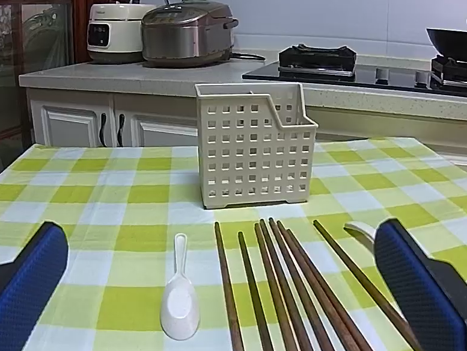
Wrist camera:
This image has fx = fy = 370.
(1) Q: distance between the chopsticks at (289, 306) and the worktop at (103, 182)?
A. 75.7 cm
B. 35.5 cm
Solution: B
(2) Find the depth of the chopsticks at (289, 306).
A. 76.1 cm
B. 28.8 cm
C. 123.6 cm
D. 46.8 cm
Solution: B
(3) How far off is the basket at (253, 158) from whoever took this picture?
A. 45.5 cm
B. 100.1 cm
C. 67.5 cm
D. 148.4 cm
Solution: A
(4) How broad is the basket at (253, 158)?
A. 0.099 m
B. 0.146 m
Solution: B
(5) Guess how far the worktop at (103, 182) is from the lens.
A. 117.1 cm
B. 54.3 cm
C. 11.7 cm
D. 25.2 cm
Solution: B
